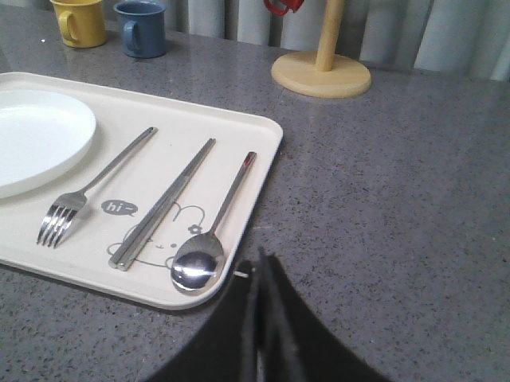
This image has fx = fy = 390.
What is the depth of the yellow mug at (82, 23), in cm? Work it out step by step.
Physical span ≈ 6.8 cm
Endpoints: (58, 23), (103, 23)
Apparent span = 103 − 58 = 45 px
Distance from the camera = focal length × physical span / apparent span = 390 × 6.8 / 45 = 58.9 cm
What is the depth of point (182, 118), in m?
0.466
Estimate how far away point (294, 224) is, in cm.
33.9
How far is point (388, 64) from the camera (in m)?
0.657
